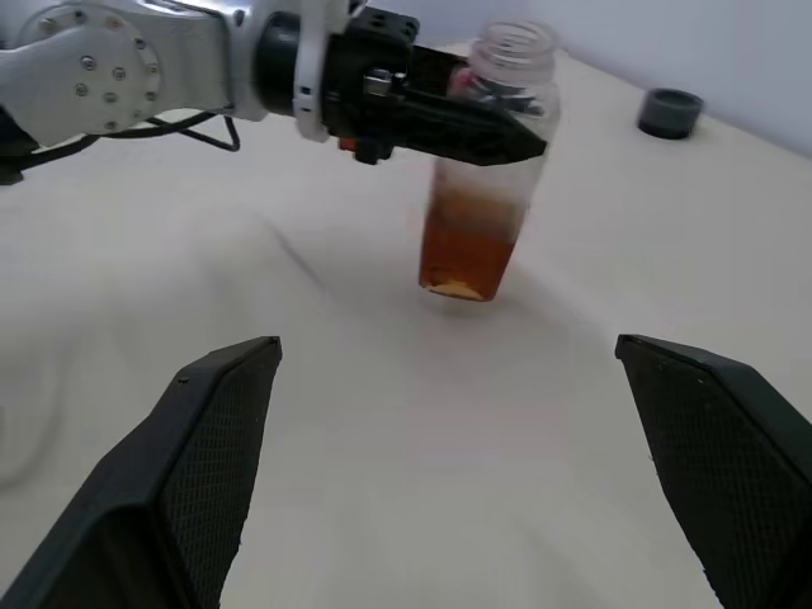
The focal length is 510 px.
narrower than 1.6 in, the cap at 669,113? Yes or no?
No.
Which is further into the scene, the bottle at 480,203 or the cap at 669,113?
The cap.
